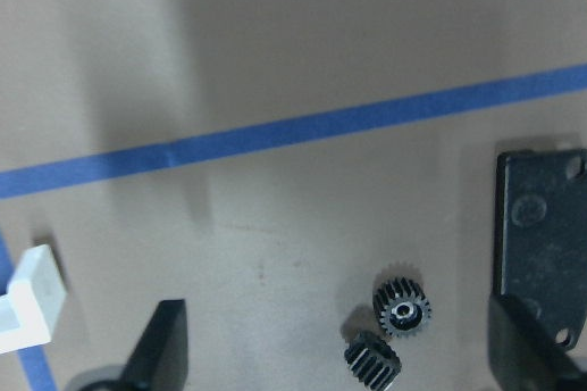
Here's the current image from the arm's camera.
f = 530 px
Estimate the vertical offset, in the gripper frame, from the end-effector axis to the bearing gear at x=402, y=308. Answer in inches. 1.0 inches down
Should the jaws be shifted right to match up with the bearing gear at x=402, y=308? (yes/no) yes
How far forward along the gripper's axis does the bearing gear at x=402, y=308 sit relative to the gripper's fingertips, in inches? approx. 2.1 inches
